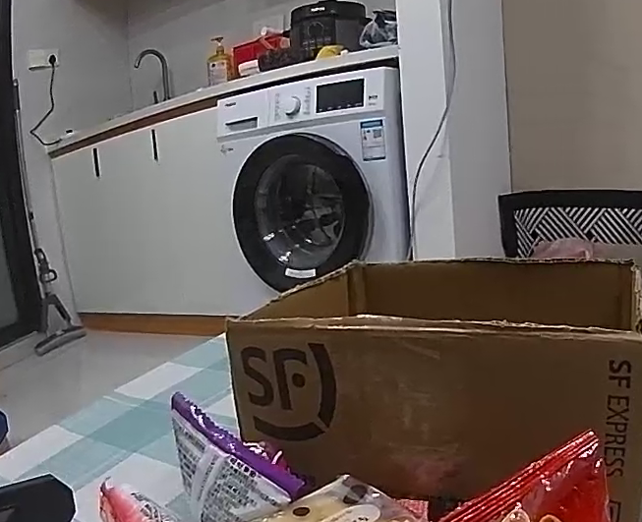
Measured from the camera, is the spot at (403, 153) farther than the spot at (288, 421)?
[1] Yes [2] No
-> 1
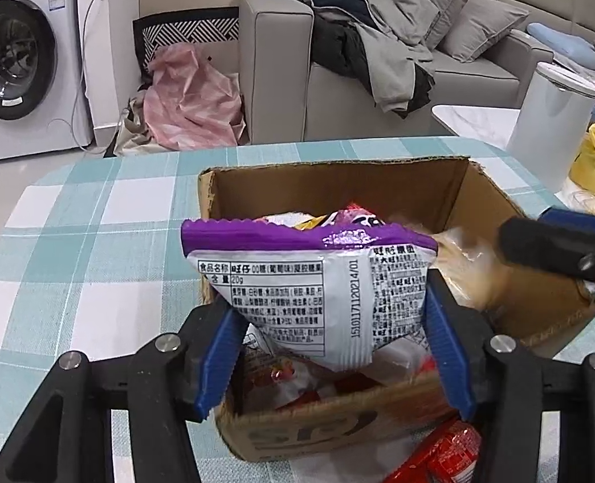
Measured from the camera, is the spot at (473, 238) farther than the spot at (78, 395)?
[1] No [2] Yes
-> 2
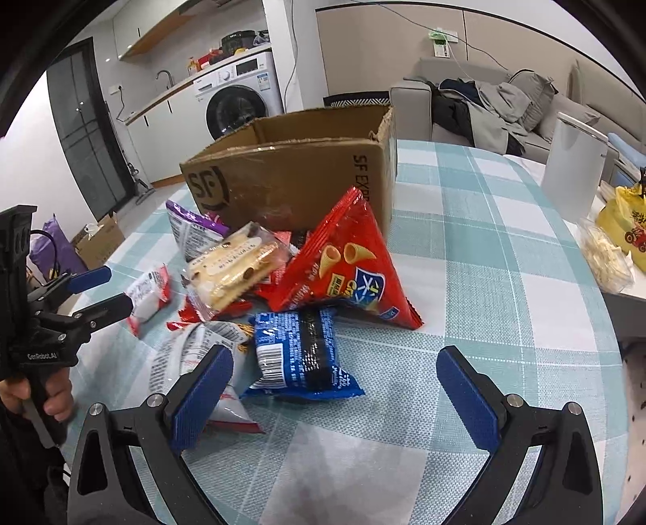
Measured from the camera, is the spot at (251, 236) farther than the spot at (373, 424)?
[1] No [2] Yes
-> 2
